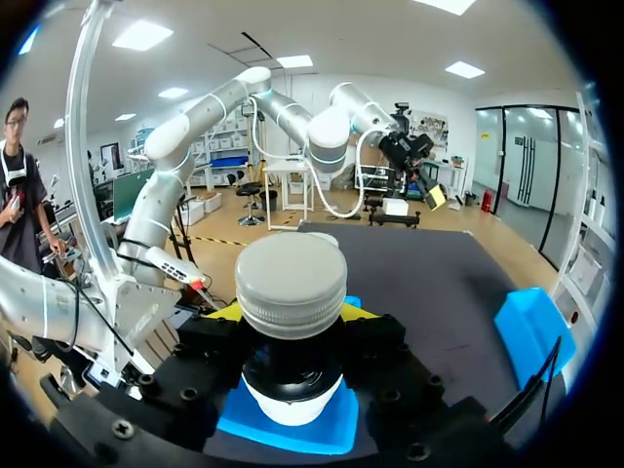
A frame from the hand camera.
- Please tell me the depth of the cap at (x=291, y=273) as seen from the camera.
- 76mm.
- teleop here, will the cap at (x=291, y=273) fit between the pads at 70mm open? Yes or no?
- Yes.
